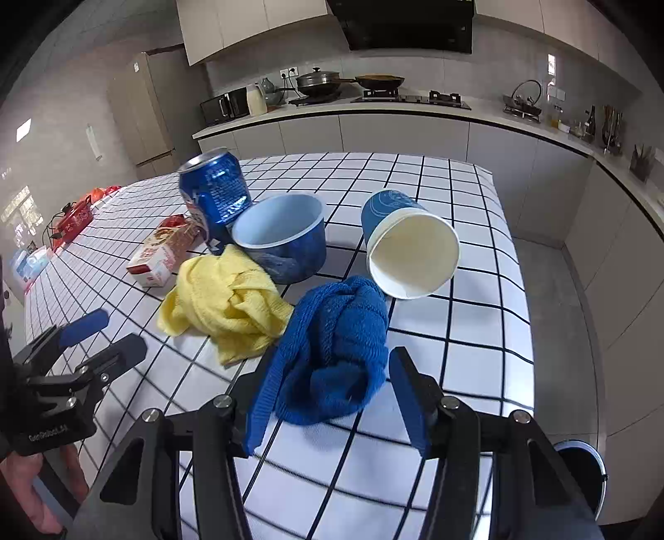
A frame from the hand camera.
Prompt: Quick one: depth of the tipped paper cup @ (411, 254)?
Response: Approximately 17.0cm.

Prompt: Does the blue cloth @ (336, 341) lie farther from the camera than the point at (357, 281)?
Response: no

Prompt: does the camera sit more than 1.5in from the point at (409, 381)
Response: yes

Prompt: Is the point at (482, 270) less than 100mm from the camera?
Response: no

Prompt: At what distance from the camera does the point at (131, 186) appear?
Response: It's roughly 69.9cm from the lens.

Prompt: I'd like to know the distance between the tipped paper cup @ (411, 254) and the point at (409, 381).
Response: Estimated: 10.5cm.

